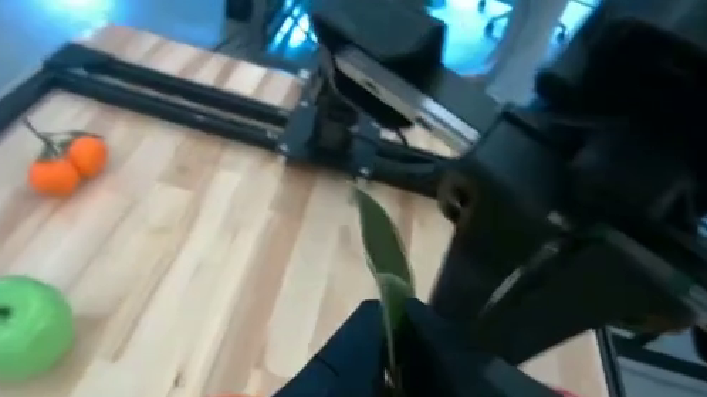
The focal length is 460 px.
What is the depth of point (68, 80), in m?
0.59
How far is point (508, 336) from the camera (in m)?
0.13
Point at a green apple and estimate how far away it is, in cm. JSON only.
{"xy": [12, 318], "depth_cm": 32.9}
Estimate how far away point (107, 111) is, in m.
0.59
